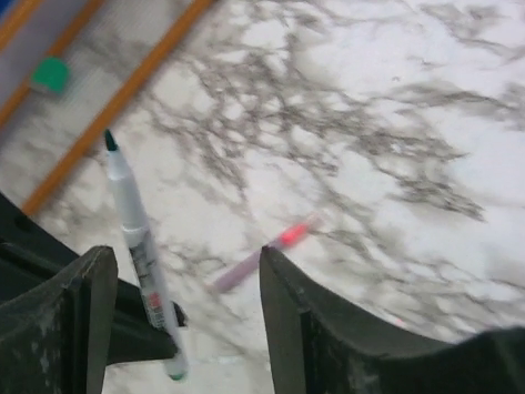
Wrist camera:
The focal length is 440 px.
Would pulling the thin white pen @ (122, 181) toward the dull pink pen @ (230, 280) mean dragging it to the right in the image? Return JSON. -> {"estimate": "yes"}
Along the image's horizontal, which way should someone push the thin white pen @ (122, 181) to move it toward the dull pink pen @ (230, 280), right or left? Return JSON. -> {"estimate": "right"}
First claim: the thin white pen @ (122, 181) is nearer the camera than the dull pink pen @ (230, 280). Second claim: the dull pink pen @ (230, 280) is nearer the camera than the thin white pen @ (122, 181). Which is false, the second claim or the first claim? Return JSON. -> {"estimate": "the second claim"}
